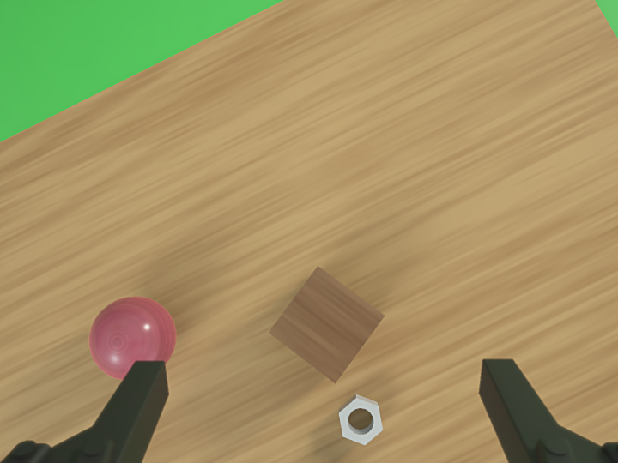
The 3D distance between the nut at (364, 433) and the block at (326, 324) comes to 0.06 m.
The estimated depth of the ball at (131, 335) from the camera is 0.25 m.
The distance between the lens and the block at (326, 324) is 0.25 m.
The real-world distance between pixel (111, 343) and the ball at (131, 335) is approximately 0.01 m.
